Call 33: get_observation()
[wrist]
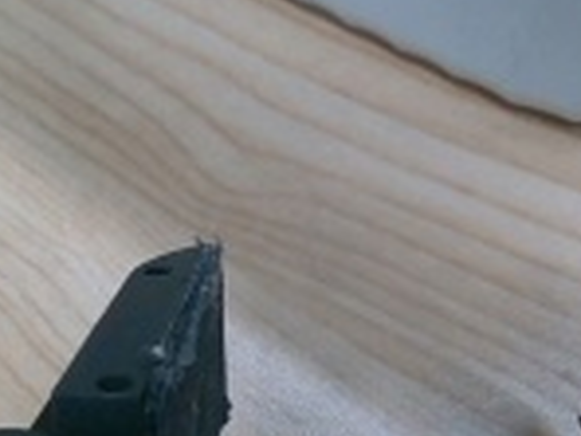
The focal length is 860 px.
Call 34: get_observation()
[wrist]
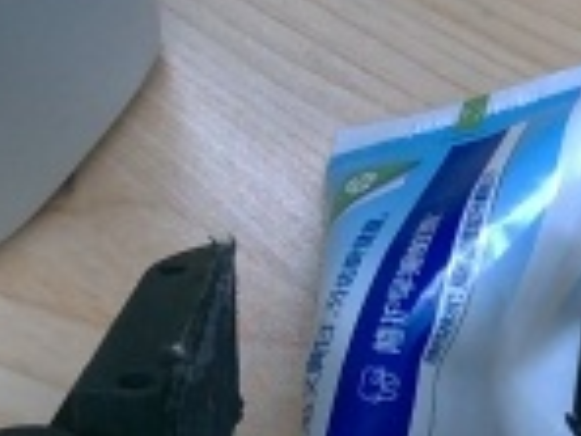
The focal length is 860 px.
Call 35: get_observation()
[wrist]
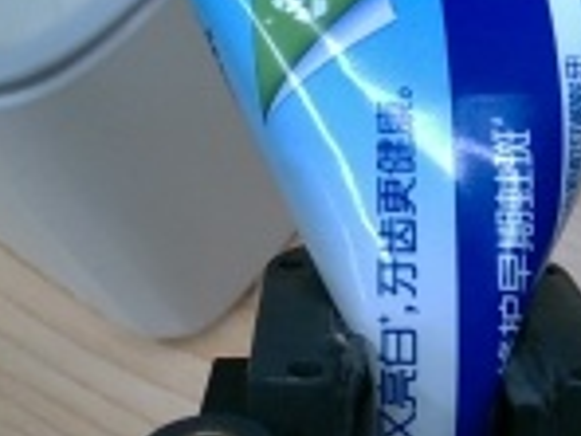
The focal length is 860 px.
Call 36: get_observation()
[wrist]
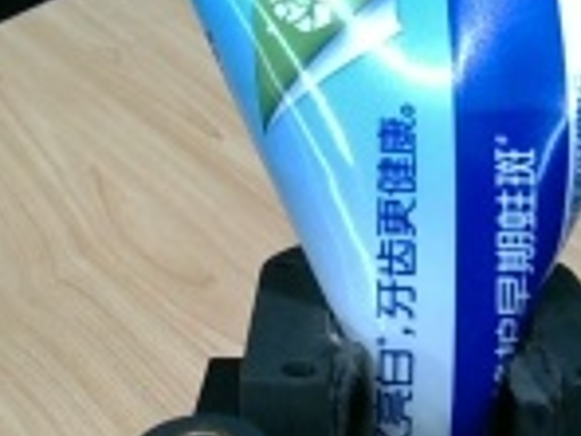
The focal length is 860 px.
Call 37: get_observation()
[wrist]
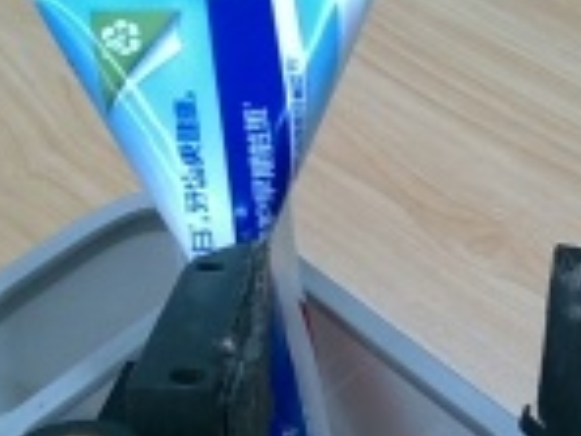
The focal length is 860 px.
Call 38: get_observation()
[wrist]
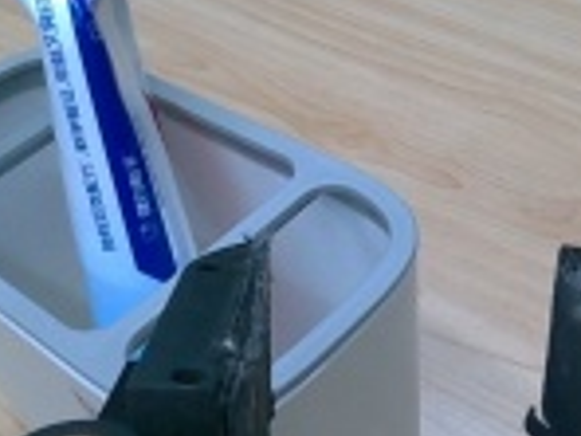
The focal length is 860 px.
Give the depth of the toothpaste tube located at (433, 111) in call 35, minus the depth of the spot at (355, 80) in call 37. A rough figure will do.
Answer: -325 mm.
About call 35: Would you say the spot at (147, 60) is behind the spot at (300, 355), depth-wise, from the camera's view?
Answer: Yes.
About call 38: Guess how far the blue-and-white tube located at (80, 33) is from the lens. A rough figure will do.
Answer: Roughly 193 mm.
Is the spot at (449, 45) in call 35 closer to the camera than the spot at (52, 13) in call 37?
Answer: Yes.
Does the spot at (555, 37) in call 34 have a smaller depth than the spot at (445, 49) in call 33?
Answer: No.
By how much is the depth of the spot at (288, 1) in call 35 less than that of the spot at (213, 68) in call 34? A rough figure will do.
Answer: 83 mm.
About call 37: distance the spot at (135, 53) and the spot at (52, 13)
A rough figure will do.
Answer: Roughly 14 mm.
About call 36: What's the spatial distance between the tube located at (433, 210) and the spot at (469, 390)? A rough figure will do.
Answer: Roughly 19 mm.
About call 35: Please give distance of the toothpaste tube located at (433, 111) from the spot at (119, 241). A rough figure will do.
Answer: Roughly 106 mm.
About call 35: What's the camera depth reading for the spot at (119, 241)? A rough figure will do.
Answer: Roughly 175 mm.
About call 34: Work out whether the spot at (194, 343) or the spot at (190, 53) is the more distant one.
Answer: The spot at (190, 53).
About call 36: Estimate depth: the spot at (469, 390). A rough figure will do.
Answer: Roughly 84 mm.
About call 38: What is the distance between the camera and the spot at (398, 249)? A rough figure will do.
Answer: Roughly 180 mm.
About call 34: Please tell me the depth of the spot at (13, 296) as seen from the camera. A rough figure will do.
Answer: Roughly 147 mm.
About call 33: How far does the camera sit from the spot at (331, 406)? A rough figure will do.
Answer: Roughly 117 mm.
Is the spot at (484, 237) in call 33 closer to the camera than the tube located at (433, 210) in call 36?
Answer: No.
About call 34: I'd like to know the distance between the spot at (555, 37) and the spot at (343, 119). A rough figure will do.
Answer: Roughly 48 mm.
